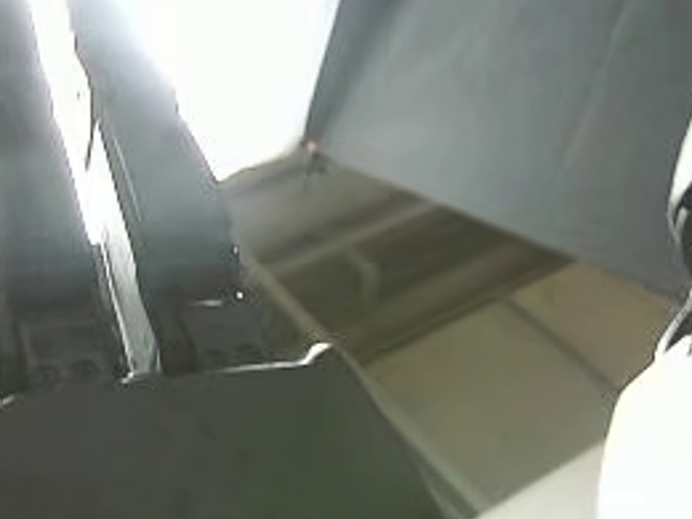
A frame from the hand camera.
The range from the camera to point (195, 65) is 847 mm.
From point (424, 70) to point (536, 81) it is 133 mm.
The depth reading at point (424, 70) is 1000 mm.
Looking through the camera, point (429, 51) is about 984 mm away.
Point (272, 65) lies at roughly 944 mm from the camera.
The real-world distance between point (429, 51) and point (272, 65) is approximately 180 mm.
